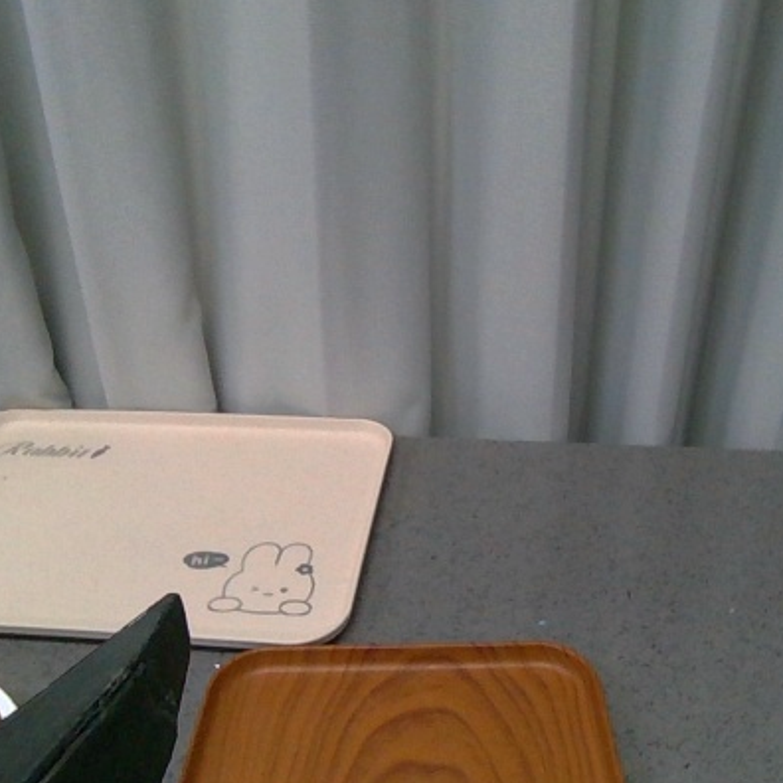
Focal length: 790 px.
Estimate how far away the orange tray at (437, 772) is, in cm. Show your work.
Physical span ≈ 21.9 cm
Edge pixels: (184, 772), (619, 772)
Apparent span = 619 − 184 = 435 px
Distance = focal length × physical span / apparent span = 790 × 21.9 / 435 = 39.8 cm
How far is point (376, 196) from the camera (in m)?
0.585
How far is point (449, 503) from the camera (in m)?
0.610
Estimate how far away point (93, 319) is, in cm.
63.9
